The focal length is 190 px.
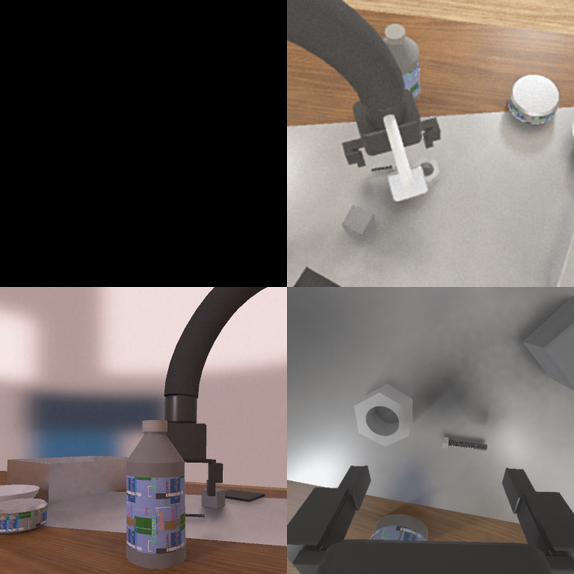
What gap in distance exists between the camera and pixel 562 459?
0.171 m

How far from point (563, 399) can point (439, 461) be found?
0.113 meters

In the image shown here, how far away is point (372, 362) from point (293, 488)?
177 millimetres

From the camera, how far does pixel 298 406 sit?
0.529ft

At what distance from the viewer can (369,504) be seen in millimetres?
221

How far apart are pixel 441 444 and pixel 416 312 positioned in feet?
0.338

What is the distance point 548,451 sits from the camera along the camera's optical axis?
0.549 feet

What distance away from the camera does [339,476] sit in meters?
0.200

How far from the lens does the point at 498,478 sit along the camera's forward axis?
0.187 meters

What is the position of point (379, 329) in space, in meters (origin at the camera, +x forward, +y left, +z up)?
(0.128, 0.034, 0.068)

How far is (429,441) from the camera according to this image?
0.560 feet

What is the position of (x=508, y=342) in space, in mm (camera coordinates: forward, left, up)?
(126, -52, 59)

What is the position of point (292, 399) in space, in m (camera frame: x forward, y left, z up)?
(0.159, 0.113, 0.025)

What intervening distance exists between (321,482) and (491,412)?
0.617ft

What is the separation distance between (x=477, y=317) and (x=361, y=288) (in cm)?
7.4

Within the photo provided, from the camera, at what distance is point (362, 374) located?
0.144 meters

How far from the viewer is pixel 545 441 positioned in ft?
0.534
